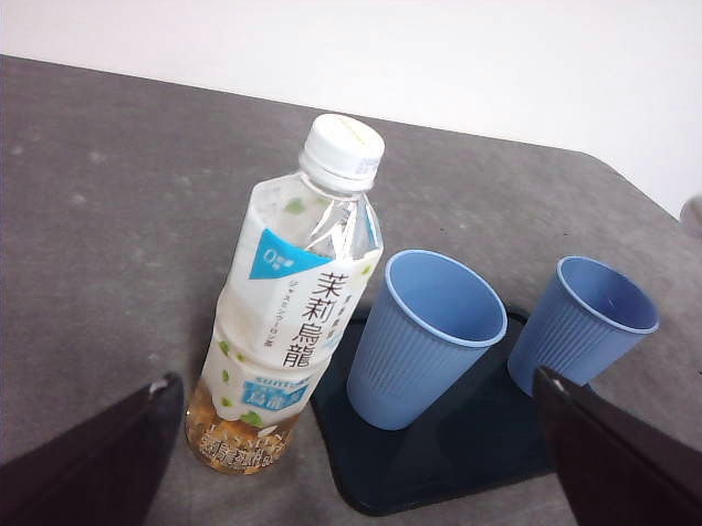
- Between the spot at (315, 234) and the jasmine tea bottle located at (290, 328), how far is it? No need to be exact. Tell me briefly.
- My estimate is 48 mm.
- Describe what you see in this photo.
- A plastic drink bottle with a white cap and a white and blue label stands on a dark grey surface. Next to it, two blue ribbed cups are on a black tray. Dark gripper fingers show at the lower left and right, and the background is white.
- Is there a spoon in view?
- No, there isn't.
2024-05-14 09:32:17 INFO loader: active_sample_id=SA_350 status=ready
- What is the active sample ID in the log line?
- The active sample ID is SA_350.
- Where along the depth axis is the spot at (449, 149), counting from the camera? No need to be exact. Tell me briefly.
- Looks like 827 mm.
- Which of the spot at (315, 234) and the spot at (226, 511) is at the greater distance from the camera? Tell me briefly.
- The spot at (226, 511) sits farther back.
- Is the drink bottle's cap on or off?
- It's on.
